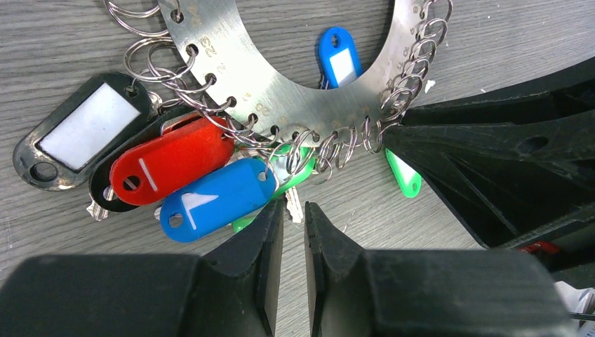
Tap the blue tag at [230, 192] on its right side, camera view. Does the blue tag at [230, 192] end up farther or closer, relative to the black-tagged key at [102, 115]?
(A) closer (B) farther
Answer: A
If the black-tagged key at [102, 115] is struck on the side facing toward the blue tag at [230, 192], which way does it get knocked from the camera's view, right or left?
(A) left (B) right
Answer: A
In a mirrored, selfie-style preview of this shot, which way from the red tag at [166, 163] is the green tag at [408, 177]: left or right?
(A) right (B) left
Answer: B
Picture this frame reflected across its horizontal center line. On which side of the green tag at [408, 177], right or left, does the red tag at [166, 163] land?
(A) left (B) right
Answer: A
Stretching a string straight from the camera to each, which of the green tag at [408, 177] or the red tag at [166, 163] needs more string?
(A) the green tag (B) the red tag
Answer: A
